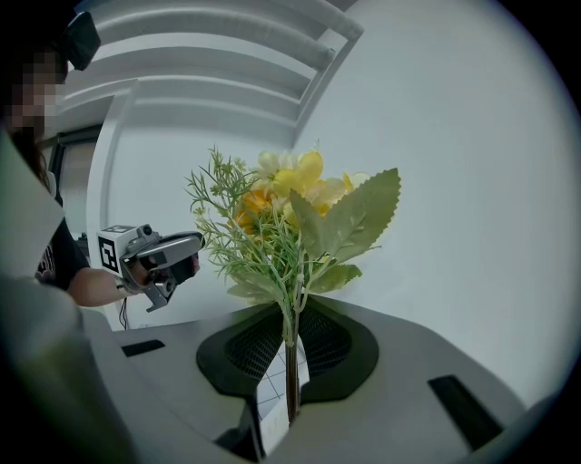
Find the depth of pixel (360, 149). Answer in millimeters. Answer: Depth: 300mm.
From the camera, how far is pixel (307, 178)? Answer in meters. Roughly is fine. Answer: About 0.11m.
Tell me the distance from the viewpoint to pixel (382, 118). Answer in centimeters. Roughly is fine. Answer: Maybe 23cm.
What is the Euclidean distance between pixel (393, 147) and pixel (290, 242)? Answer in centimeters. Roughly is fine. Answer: About 31cm, straight-line.
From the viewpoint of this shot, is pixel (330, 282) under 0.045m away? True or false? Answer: false
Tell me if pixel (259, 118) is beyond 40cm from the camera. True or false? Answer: true
